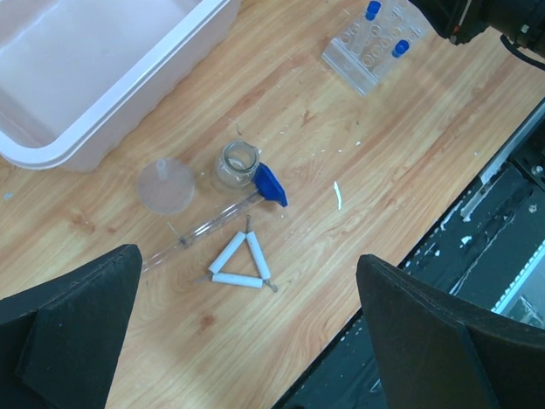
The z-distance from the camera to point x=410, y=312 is 0.10 m.
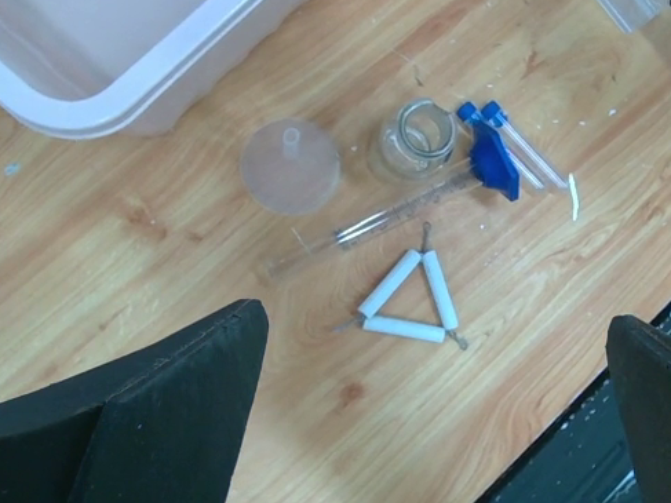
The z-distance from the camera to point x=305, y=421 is 0.40 m.
